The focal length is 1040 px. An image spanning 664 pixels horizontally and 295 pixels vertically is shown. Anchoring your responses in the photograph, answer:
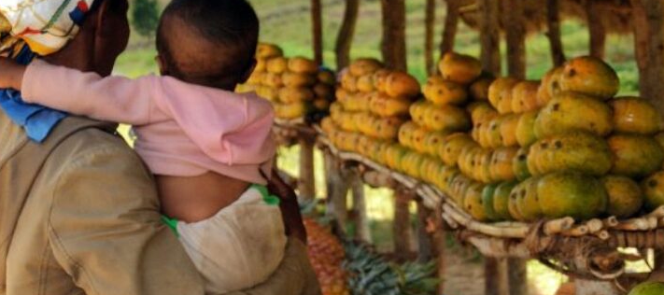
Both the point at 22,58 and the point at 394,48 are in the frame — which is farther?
the point at 394,48

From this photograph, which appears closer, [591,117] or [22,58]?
[22,58]

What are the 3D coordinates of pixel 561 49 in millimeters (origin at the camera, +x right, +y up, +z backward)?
(1585, 680, -7134)

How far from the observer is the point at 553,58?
744cm

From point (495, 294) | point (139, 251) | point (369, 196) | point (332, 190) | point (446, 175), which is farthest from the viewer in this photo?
point (369, 196)

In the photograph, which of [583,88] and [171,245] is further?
[583,88]

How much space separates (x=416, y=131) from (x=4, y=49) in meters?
3.05

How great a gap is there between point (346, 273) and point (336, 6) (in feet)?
50.3

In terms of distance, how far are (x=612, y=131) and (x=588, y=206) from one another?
1.39 feet

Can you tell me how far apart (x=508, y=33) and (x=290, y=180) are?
88.7 inches

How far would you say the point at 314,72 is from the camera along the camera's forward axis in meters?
6.64

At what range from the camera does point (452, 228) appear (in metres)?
3.98

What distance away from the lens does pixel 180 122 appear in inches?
77.2

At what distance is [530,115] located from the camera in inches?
141

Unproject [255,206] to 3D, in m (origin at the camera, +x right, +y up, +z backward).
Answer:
(-0.15, -0.11, -2.01)

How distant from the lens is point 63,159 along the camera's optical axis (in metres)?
1.76

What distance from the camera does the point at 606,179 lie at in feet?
10.3

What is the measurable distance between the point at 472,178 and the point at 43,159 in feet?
8.03

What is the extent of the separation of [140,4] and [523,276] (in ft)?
40.8

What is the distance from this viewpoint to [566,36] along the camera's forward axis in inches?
766

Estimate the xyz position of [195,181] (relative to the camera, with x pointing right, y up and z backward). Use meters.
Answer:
(-0.26, -0.06, -1.98)

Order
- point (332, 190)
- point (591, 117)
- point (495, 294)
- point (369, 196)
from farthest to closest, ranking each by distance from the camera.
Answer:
point (369, 196)
point (332, 190)
point (495, 294)
point (591, 117)

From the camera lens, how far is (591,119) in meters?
3.26
